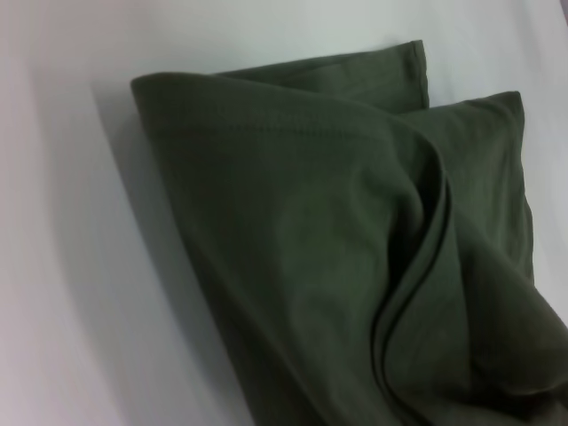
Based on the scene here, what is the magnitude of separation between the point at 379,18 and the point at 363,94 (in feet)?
0.220

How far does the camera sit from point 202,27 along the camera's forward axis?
0.721 ft

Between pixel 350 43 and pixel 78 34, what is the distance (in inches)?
6.27

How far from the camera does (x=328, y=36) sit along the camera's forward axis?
0.925 ft

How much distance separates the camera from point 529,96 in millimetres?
482

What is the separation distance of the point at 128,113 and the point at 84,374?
87 mm

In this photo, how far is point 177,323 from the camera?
7.23 inches

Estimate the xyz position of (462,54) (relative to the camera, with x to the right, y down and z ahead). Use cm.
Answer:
(13.5, -11.8, 39.8)

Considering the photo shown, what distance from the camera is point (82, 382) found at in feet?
0.517

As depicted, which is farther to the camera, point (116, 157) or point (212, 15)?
point (212, 15)

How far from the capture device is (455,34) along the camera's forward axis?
39.6cm

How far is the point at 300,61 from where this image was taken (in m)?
0.254

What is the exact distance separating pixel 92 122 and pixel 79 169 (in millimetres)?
18

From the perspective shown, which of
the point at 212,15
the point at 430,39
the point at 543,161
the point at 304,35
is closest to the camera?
the point at 212,15

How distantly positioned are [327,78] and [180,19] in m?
0.081

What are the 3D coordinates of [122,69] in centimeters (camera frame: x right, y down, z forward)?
(-5.4, -5.1, 18.9)

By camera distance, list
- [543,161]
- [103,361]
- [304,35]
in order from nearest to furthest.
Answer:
[103,361]
[304,35]
[543,161]

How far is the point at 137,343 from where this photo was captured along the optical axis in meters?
0.172

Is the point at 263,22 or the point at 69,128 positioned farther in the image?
the point at 263,22

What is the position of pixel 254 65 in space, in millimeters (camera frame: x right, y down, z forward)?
(-10, -66, 236)

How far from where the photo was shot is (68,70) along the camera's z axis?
17.5 centimetres

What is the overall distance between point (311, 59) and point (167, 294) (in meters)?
0.139

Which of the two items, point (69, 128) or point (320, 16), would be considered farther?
point (320, 16)
